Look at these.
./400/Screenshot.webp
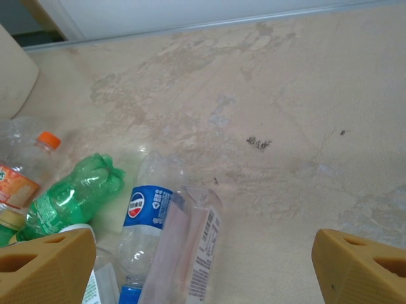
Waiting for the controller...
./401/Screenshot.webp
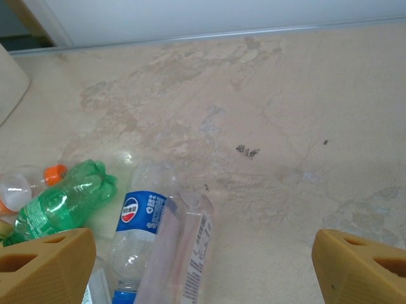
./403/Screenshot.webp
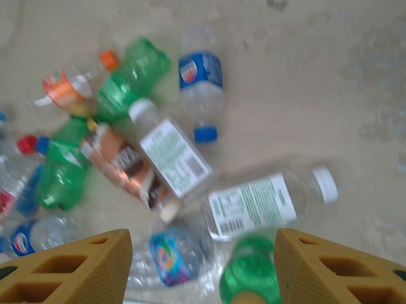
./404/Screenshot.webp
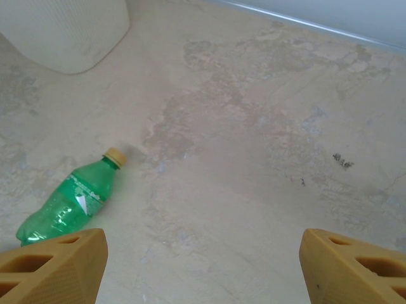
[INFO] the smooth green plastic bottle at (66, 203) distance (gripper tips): 27.8 cm
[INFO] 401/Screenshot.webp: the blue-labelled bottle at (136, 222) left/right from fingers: Left by 6.8 cm
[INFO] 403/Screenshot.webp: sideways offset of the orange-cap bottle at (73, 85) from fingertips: Left by 19.7 cm
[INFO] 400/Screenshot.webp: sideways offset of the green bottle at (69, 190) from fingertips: Left by 15.5 cm
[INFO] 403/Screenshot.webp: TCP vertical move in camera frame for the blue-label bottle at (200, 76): Up
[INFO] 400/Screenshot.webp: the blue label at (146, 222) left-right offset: Left by 5.6 cm
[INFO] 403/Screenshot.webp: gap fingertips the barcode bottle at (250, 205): 21.2 cm
